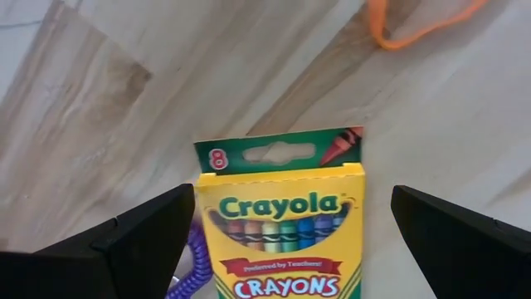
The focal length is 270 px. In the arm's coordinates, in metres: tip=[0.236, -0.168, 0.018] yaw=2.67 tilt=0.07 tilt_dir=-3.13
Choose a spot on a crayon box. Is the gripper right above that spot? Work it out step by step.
Crayon box: pixel (282, 224)
Where the gripper would land: (290, 192)
Error right in the picture ≈ -0.003 m
Error up in the picture ≈ -0.016 m
Picture right, in the arm's axes = (cos(yaw), sin(yaw)) = (cos(2.67), sin(2.67)) = (-0.891, 0.454)
Picture up, in the arm's axes = (-sin(yaw), cos(yaw)) = (-0.454, -0.891)
Move = error right × picture right + error up × picture up = -0.003 × (-0.891, 0.454) + (-0.016) × (-0.454, -0.891) = (0.010, 0.013) m
Target = tip + move = (0.236, -0.168) + (0.010, 0.013) = (0.246, -0.155) m
Distance to move = √(0.010² + 0.013²) = 0.016 m
Lined up (within 0.02 m)? 0.016 < 0.02, so yes
